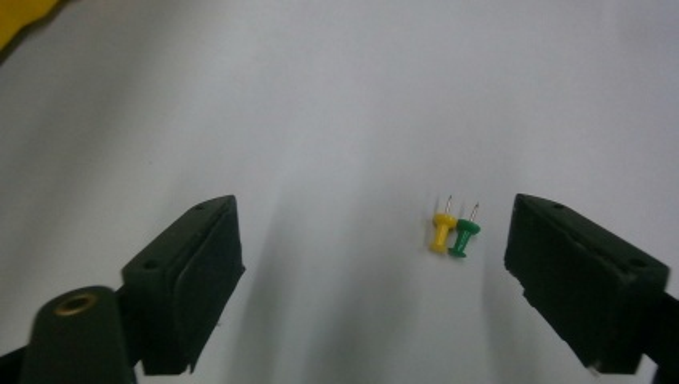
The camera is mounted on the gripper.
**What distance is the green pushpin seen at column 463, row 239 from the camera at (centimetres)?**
13.1 cm

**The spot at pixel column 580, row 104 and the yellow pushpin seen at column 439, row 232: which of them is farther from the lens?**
The spot at pixel column 580, row 104

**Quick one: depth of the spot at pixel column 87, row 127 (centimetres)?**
14.0 cm

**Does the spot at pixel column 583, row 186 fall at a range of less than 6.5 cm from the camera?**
No

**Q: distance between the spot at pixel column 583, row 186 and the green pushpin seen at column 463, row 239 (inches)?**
2.6 in

